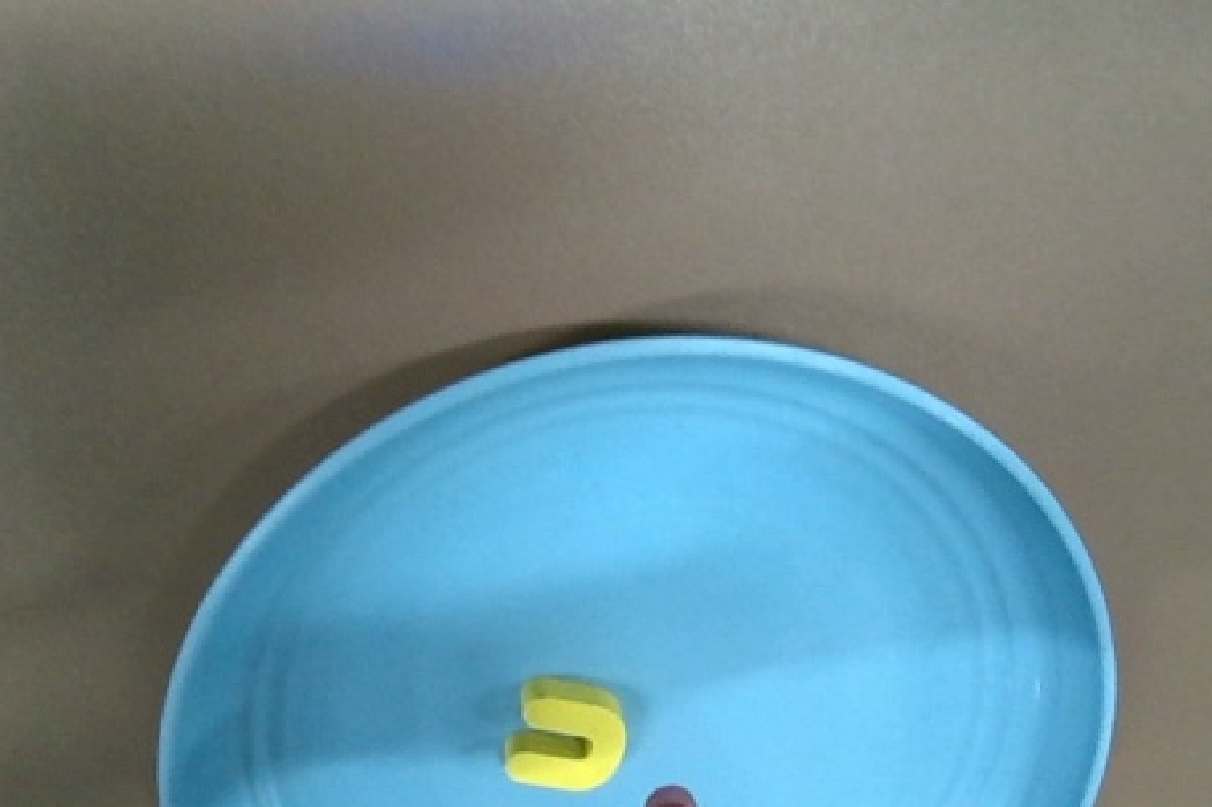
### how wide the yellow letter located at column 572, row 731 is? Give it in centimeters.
~2.3 centimeters

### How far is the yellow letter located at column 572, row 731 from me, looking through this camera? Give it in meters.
~0.219 meters

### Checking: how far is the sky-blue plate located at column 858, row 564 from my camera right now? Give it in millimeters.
~217 millimeters

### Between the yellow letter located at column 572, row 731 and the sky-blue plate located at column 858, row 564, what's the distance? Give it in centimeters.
~7.0 centimeters

